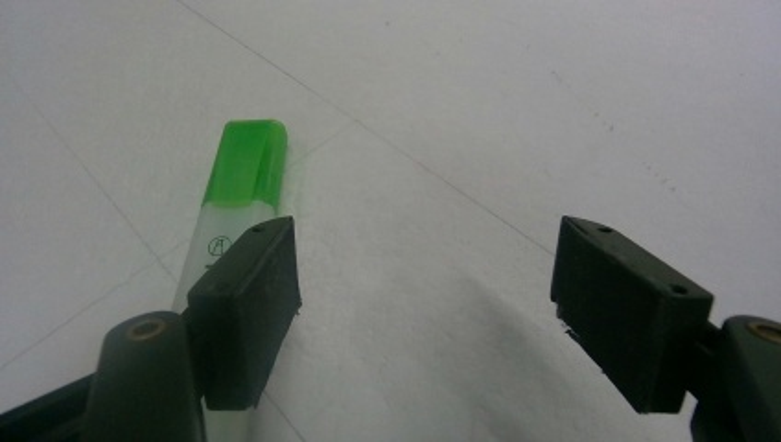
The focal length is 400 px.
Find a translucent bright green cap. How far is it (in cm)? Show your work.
Position in the image: (245, 181)
Edge pixels: (215, 158), (283, 168)
Size in pixels = sqrt((283 - 215)**2 + (168 - 158)**2) = 69 px
Actual size ~ 2.4 cm
Depth = focal length * actual size / size in pixels = 400 * 2.4 / 69 = 13.9 cm
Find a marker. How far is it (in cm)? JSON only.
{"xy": [240, 205], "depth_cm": 13.2}
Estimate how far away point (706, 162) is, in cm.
16.1
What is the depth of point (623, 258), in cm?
7.5
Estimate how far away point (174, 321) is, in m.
0.07
